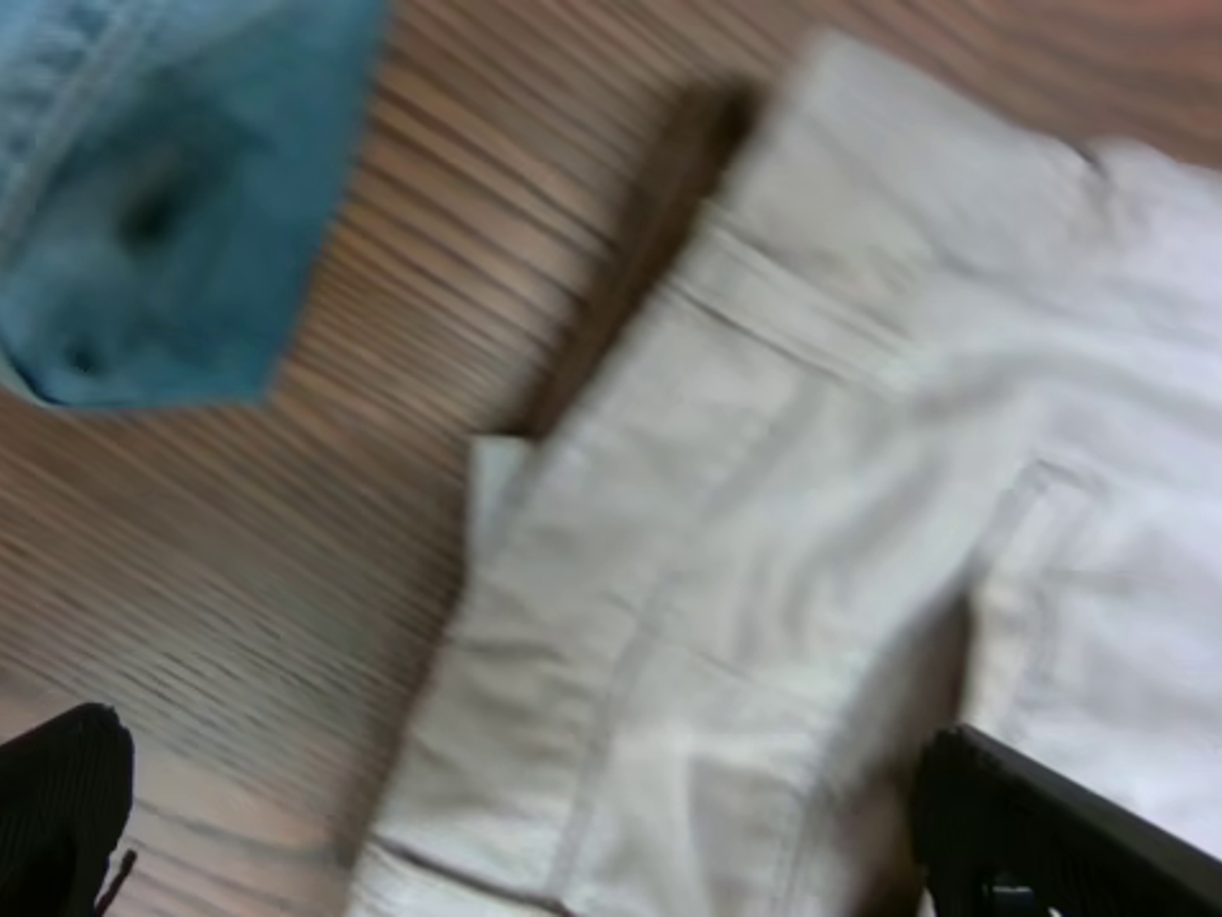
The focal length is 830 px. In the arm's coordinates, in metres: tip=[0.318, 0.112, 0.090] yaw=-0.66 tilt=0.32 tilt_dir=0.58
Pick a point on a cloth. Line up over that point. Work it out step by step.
Cloth: pixel (62, 161)
Spot straight below the gripper: (476, 538)
Error right in the image ≈ -0.066 m
Error up in the image ≈ 0.073 m
Image right, in the arm's axes = (cos(yaw), sin(yaw)) = (cos(-0.66), sin(-0.66)) = (0.790, -0.613)
Image up, in the arm's axes = (-sin(yaw), cos(yaw)) = (0.613, 0.790)
Move = error right × image right + error up × image up = -0.066 × (0.790, -0.613) + 0.073 × (0.613, 0.790) = (-0.007, 0.098) m
New position = tip + move = (0.318, 0.112) + (-0.007, 0.098) = (0.311, 0.210) m
Length of the move = √((-0.007)² + 0.098²) = 0.098 m
Already lined up (within 0.02 m)? 0.098 ≥ 0.02, so no
